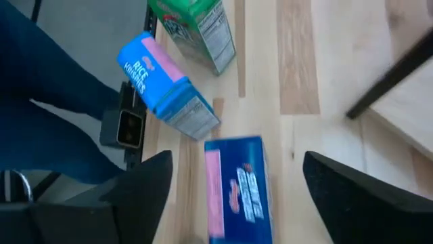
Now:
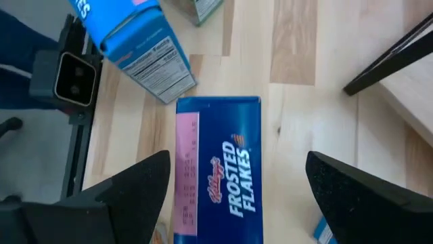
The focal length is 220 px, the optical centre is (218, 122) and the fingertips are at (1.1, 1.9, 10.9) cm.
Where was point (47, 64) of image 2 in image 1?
[112, 121]
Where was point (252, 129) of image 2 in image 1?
[257, 158]
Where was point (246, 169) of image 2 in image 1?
[254, 186]
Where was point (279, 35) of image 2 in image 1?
[285, 75]
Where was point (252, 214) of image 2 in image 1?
[261, 220]
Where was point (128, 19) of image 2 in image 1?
[169, 92]
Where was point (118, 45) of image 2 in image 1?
[164, 108]
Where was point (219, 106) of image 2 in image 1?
[234, 143]
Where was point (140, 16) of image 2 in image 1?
[177, 89]
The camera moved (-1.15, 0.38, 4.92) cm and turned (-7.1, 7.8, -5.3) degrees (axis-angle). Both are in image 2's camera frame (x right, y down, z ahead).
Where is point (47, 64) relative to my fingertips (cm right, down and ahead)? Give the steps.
Same point in image 1: (112, 121)
Lens distortion: small
Corrected for the turn = (112, 121) rotated by (7.1, -7.8, 5.3) degrees = (73, 80)
Parallax in x = 73 − 47 = 26 px
Pixels from centre = 73 − 218 = -145 px
Depth = (focal length × move right − pixels from centre × move ahead) / parallax = (220 × (-1.15) − (-145) × 4.92) / 26 = (-253 − (-713.4)) / 26 = 460.4 / 26 = 17.7 cm
Right of the camera ≈ -14.0 cm
Down from the camera ≈ -4.7 cm
Offset = (right, down, depth) − fingertips = (-14.0, -4.7, 17.7) − (1.1, 1.9, 10.9) = (-15.1, -6.6, 6.8) cm
Is that point where the fingertips would close? no
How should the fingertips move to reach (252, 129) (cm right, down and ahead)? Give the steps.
Same point in image 1: (257, 158)
Lens distortion: small
Corrected for the turn = (257, 158) rotated by (7.1, -7.8, 5.3) degrees = (224, 132)
Parallax in x = 224 − 252 = -28 px
Pixels from centre = 224 − 218 = 6 px
Depth = (focal length × move right − pixels from centre × move ahead) / parallax = (220 × (-1.15) − 6 × 4.92) / (-28) = (-253 − 29.52) / (-28) = -282.52 / (-28) = 10.1 cm
Right of the camera = (x − centre x) × depth / focal length = (252 − 218) × 10.1 / 220 = 1.6 cm
Down from the camera = (y − centre y) × depth / focal length = (129 − 122) × 10.1 / 220 = 0.3 cm
Offset = (right, down, depth) − fingertips = (1.6, 0.3, 10.1) − (1.1, 1.9, 10.9) = (0.5, -1.6, -0.8) cm
Is that point where the fingertips would close? maybe
